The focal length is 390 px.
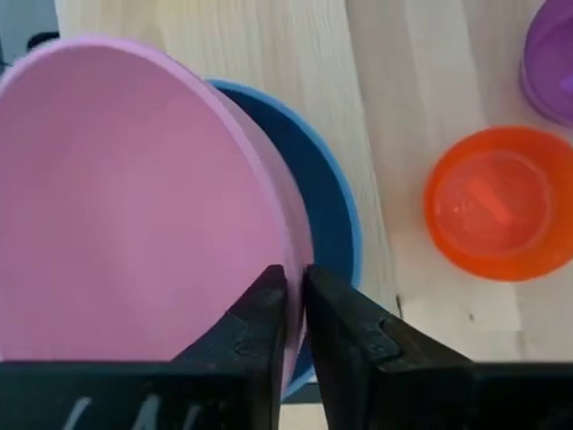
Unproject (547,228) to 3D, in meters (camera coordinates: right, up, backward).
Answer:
(0.210, -0.011, -0.322)

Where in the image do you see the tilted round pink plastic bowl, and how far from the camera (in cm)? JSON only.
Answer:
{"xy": [118, 204], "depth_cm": 15.1}

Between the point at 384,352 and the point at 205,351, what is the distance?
28 mm

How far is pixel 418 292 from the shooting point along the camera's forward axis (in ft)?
1.147

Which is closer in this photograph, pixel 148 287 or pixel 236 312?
pixel 236 312

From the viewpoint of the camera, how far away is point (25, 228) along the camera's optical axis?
0.471 ft

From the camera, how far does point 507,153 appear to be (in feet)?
1.066

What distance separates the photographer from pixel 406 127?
1.151 ft

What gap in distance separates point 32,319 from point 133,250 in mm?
46

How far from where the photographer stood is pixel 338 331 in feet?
0.255

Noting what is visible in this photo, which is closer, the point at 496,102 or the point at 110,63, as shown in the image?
the point at 110,63

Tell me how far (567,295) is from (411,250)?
4.94 inches

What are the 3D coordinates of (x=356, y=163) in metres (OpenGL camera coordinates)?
(0.038, 0.028, -0.216)

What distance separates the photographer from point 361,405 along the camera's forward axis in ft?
0.223

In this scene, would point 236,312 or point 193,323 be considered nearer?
point 236,312

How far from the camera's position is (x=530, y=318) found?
33.1cm

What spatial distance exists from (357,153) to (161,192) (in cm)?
11.4

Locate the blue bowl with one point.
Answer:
(327, 196)

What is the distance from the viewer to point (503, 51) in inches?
13.14
